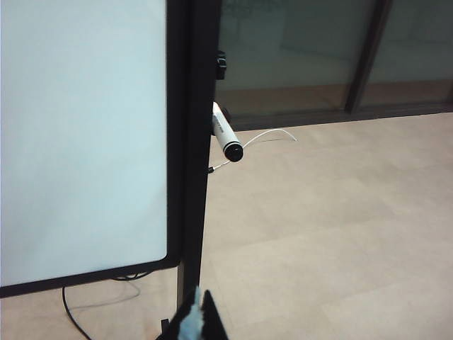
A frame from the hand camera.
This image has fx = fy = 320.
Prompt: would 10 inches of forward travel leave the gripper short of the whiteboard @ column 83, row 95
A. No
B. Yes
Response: A. No

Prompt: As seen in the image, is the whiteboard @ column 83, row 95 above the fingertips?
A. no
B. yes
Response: B. yes

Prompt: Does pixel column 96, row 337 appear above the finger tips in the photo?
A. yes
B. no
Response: B. no

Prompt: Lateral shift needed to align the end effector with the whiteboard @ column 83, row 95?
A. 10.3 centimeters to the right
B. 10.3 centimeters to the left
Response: B. 10.3 centimeters to the left

